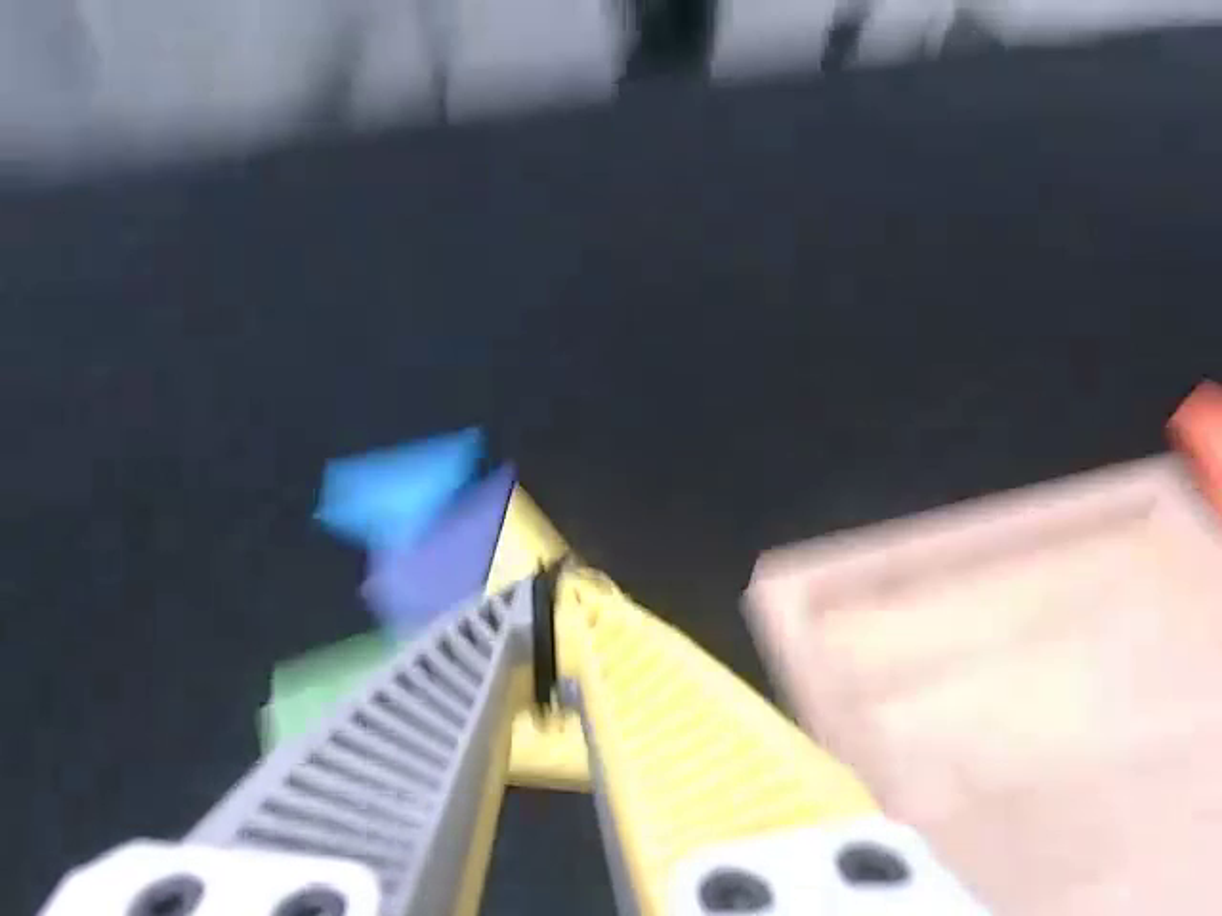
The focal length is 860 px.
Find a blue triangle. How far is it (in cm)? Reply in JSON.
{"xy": [379, 500], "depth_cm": 23.4}
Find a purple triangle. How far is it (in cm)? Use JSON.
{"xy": [413, 582], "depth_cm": 21.6}
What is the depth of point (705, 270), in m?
0.301
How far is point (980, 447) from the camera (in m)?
0.239
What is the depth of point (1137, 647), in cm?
19.6
